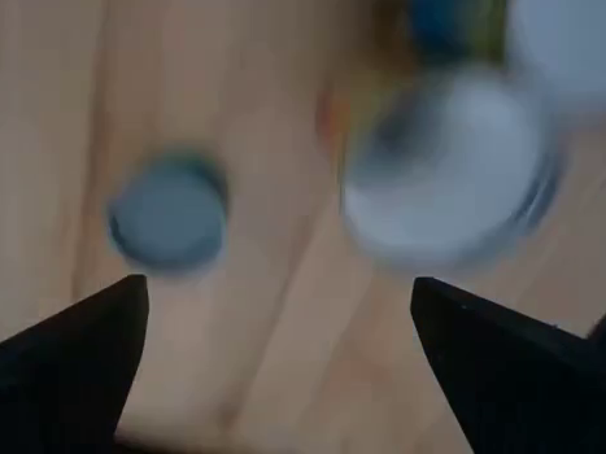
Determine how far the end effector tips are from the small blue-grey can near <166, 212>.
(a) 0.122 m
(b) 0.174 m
a
